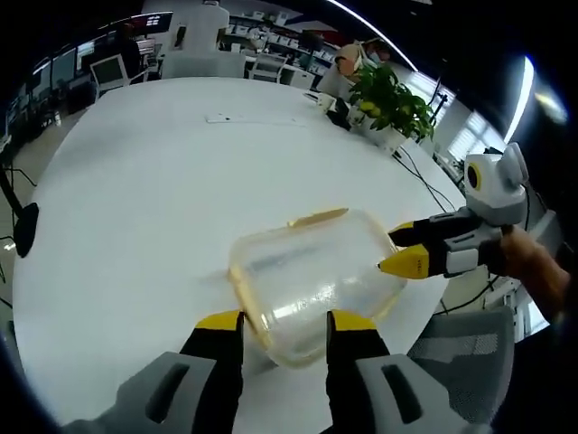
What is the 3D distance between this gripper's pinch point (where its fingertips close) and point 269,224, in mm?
137

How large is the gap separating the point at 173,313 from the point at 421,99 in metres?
0.863

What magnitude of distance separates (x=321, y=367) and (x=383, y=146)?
0.744m

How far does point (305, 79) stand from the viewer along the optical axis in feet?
8.471

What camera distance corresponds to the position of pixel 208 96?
0.484 meters

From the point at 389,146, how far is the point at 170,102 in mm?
776

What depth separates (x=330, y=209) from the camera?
314mm

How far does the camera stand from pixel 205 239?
0.207 meters

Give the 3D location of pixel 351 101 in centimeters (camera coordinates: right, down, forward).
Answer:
(27.7, -52.0, 66.2)

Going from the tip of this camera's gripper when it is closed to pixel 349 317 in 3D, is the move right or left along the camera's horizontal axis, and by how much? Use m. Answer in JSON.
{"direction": "right", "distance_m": 0.039}

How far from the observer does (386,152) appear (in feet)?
2.108

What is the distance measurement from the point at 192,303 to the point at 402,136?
78.2cm

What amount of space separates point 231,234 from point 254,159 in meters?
0.167

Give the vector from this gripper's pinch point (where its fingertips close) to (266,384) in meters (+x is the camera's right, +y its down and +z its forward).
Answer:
(-0.016, 0.102, 0.009)

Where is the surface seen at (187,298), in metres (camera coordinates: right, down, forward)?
(-0.098, 0.074, 0.160)

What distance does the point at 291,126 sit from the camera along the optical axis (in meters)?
0.483

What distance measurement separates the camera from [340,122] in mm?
651

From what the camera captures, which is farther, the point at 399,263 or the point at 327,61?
the point at 327,61

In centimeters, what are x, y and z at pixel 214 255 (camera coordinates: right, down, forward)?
(-8.0, 3.5, 20.0)

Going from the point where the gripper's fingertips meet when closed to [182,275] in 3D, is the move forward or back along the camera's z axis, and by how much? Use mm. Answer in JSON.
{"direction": "forward", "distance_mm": 48}

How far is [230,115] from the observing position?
424 millimetres

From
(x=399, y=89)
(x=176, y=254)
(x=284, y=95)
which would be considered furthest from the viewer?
(x=284, y=95)

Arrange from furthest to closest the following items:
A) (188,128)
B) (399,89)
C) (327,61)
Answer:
(327,61) → (399,89) → (188,128)

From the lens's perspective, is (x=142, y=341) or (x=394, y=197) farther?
(x=394, y=197)

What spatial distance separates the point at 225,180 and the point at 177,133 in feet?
0.596

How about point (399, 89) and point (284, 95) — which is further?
point (284, 95)

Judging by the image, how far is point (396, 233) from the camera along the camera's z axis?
204 millimetres
